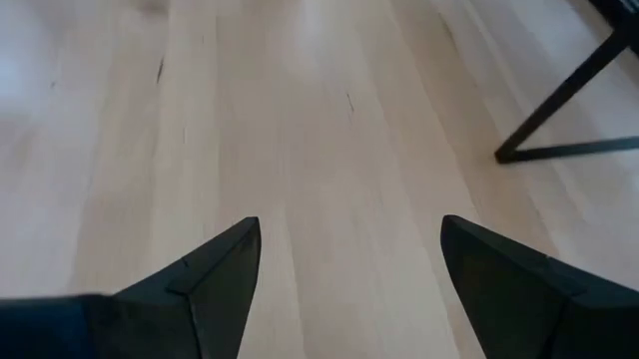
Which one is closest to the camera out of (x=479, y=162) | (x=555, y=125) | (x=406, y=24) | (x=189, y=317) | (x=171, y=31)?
(x=189, y=317)

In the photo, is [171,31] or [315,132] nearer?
[315,132]

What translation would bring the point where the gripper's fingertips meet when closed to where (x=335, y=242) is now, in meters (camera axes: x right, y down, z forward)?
(0.001, 0.026, 0.116)

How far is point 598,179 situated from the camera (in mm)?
264

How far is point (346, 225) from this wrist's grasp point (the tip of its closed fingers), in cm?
12.3

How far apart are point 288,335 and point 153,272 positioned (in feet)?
0.311

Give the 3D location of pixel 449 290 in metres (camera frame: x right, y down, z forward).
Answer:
(0.086, 0.074, 0.214)

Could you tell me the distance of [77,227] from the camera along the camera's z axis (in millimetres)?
218

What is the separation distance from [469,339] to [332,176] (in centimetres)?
14.0

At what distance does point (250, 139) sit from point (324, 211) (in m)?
0.085

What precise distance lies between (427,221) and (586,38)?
30.0 cm

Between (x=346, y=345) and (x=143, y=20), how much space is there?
0.343 meters

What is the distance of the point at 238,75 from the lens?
0.959 feet

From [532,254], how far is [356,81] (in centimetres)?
24.7

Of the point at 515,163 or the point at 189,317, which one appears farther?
the point at 515,163

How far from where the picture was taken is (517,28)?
1.147 ft

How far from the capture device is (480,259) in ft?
0.276

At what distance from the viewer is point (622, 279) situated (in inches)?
8.86

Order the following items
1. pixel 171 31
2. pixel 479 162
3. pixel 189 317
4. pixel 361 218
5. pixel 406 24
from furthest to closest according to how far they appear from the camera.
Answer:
pixel 406 24, pixel 171 31, pixel 479 162, pixel 361 218, pixel 189 317

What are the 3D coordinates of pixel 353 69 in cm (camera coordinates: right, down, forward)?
(3.2, -10.2, 30.5)

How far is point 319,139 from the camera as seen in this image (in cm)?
26.5

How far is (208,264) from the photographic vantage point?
0.236ft

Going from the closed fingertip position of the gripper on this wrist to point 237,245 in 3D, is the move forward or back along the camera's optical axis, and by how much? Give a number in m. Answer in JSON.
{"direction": "back", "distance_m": 0.026}

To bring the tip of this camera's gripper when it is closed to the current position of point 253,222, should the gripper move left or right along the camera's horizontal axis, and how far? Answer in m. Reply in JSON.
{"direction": "left", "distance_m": 0.031}

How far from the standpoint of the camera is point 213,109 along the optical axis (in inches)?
10.73

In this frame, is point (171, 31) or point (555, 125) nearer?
point (555, 125)

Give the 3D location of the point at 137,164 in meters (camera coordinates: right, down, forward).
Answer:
(-0.137, -0.011, 0.244)
